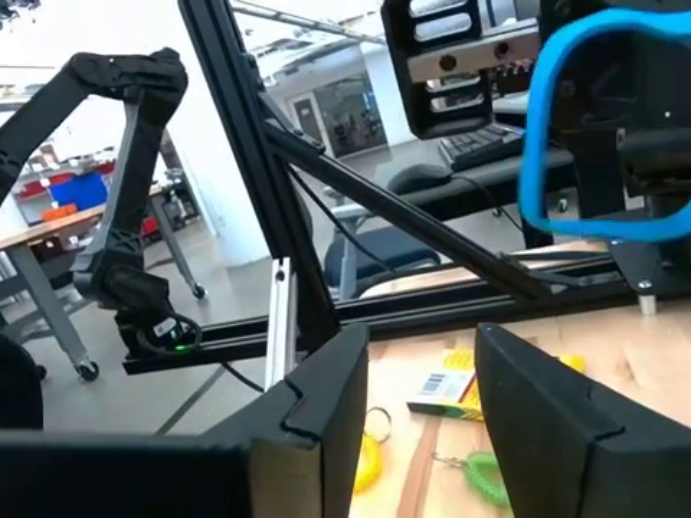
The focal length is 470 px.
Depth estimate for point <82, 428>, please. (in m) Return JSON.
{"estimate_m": 2.388}
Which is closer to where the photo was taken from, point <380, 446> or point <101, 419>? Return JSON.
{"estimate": "point <380, 446>"}
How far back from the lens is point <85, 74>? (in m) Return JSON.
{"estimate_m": 0.545}
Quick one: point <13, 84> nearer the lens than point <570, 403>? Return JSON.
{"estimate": false}
